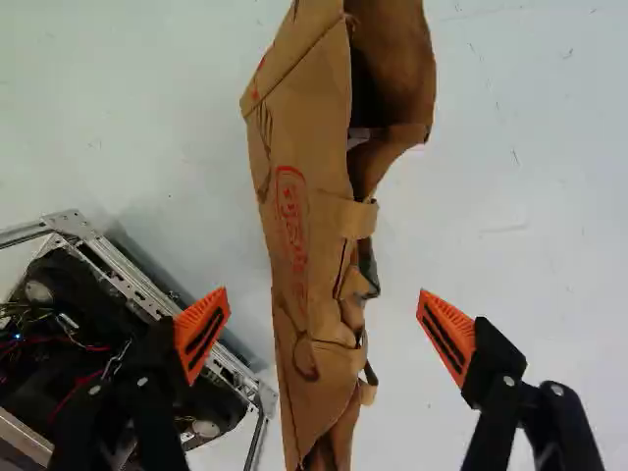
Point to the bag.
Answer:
(311, 236)

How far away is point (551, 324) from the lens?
0.478 meters

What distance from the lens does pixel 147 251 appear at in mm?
479

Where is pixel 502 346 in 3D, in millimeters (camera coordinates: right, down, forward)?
(88, 51, 114)

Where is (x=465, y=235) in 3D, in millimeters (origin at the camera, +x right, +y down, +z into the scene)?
(251, -14, 414)

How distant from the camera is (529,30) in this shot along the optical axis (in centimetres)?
30.0

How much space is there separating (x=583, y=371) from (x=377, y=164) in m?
0.769

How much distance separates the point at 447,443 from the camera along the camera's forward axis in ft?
2.128

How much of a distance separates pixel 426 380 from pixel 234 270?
51.5 centimetres

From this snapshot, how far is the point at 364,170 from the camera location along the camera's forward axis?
12.9cm

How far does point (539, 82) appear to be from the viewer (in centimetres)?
32.2

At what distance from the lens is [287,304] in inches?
13.69

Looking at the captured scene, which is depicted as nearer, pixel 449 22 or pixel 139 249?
pixel 449 22

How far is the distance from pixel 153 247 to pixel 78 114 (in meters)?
0.255

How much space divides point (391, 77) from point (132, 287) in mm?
518

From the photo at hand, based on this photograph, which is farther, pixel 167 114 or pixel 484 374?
pixel 167 114

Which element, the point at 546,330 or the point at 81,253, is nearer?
the point at 81,253

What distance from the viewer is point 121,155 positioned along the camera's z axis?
1.332ft
